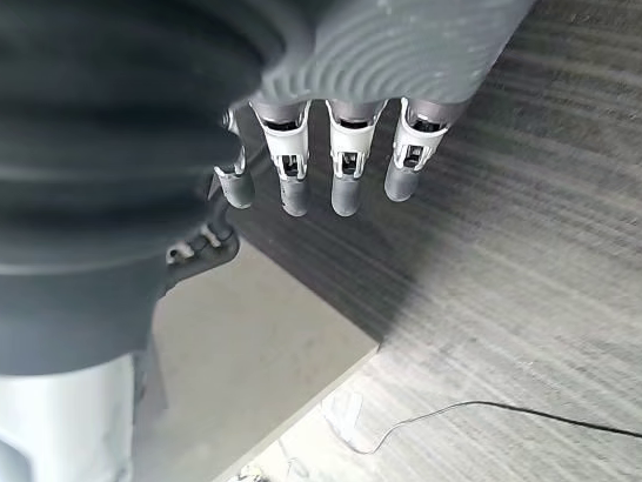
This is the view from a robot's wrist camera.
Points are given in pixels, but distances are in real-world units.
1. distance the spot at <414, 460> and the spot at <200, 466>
About 70.5 cm apart.
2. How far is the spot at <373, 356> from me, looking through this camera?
110.1 cm.
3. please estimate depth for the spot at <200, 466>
It's 72.1 cm away.
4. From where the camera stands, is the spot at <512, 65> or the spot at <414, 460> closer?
It's the spot at <512, 65>.
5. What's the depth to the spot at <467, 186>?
It's about 72.8 cm away.
